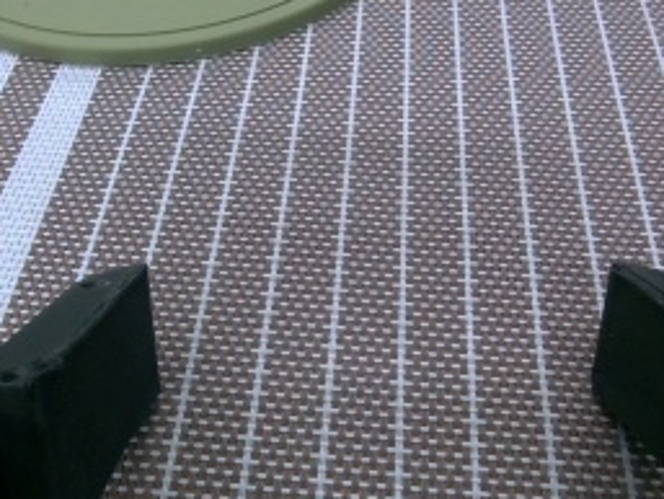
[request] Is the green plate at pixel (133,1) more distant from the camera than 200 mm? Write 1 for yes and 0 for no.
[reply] 0
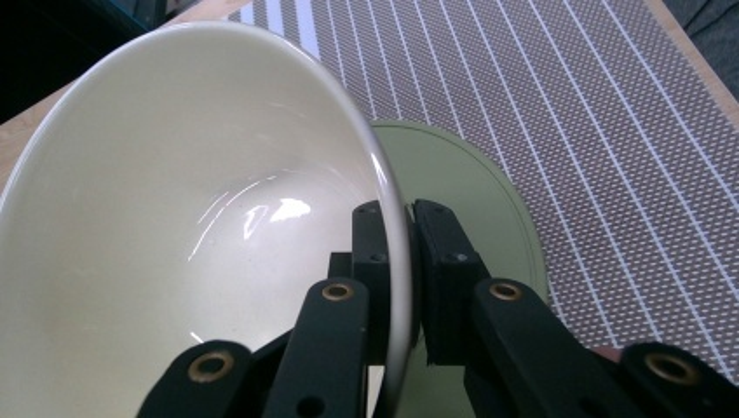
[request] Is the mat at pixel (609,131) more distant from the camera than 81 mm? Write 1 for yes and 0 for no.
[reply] 1
